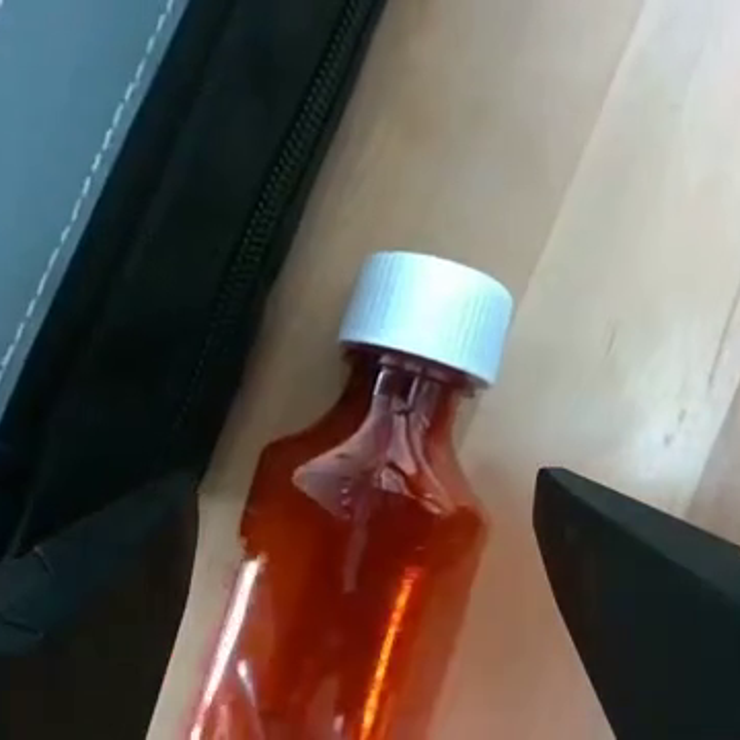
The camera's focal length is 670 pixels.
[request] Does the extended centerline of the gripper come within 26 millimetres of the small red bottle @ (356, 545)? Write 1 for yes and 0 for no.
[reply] 1
